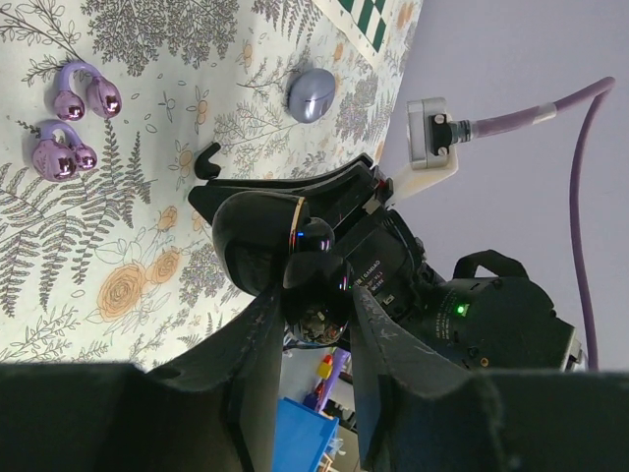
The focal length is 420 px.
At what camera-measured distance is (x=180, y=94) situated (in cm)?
26.7

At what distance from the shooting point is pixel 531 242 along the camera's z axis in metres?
0.802

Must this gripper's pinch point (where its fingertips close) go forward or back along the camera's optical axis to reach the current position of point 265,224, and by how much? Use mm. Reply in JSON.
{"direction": "back", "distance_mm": 21}

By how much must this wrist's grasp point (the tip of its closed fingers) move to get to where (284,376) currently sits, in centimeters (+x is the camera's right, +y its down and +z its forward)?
(-5.3, 22.7, 59.5)

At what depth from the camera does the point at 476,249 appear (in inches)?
33.50

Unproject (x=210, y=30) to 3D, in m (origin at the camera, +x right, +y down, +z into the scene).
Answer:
(-0.066, -0.131, 0.271)

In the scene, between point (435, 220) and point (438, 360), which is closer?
point (438, 360)

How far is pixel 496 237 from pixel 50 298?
78.1cm

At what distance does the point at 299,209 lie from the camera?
130 mm

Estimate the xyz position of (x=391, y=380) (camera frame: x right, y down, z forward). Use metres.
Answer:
(0.012, 0.023, 0.068)

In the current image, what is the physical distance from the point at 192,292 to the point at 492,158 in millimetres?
634

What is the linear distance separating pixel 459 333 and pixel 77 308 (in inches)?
8.57

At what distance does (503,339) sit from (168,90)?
0.235 meters

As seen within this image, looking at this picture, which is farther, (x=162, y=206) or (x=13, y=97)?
(x=162, y=206)

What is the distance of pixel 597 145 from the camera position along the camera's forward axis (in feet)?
2.318

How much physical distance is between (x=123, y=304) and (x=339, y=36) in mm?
348

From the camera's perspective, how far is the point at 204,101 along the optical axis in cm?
29.0

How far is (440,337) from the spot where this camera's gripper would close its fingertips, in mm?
115

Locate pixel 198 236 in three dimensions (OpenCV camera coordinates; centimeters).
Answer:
(-9.4, 0.0, 34.2)

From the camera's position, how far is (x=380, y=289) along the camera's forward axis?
269 millimetres

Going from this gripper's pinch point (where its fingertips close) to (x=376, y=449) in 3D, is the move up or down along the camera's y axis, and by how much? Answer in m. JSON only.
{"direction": "down", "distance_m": 0.018}

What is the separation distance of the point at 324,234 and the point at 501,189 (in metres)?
0.750

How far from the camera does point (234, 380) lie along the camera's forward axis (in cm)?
6.8

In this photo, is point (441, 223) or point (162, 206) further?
point (441, 223)

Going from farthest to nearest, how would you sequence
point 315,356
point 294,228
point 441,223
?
point 315,356 → point 441,223 → point 294,228

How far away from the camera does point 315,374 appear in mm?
1008

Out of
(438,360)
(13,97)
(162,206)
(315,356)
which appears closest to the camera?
(438,360)
